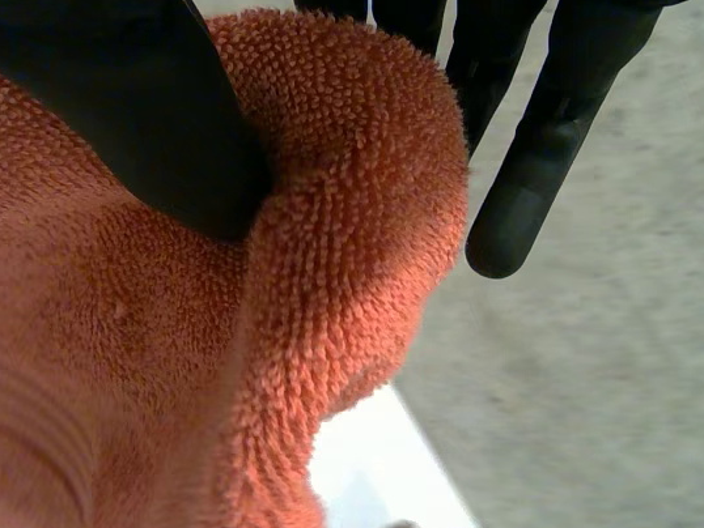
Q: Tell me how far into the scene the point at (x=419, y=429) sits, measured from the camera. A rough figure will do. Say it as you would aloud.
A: sixty-eight centimetres
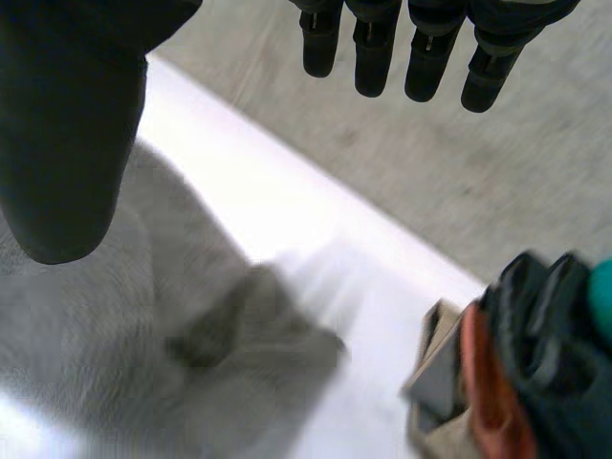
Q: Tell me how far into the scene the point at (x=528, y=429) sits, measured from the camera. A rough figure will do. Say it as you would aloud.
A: twenty-one centimetres
